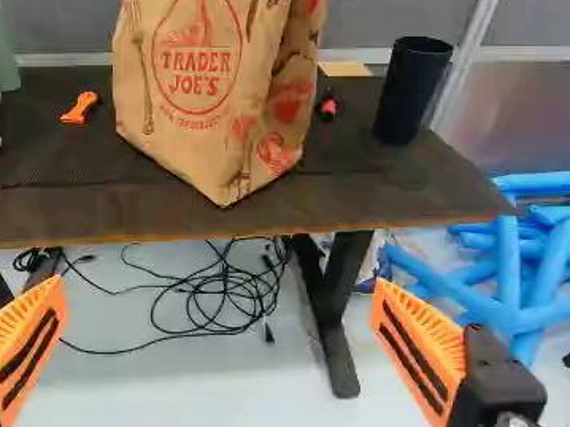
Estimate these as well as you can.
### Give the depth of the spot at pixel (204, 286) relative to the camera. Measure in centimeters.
122.0 cm.

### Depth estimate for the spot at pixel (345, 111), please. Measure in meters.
0.830 m.

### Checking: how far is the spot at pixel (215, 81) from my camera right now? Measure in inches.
21.0 in.

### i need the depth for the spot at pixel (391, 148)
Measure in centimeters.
72.9 cm.

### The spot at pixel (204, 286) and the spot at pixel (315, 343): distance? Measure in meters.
0.386 m.

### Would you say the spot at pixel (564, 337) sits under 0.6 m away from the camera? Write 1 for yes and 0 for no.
0

